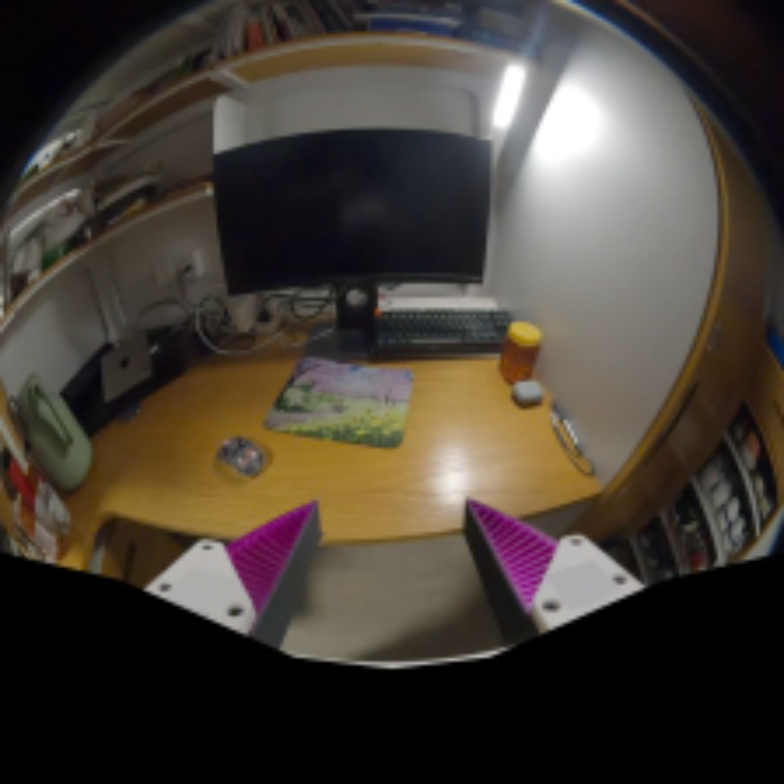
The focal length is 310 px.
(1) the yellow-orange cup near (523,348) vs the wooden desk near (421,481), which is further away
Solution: The yellow-orange cup.
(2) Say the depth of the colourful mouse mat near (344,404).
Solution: 59.3 cm.
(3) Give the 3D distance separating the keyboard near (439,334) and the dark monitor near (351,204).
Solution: 35.2 cm.
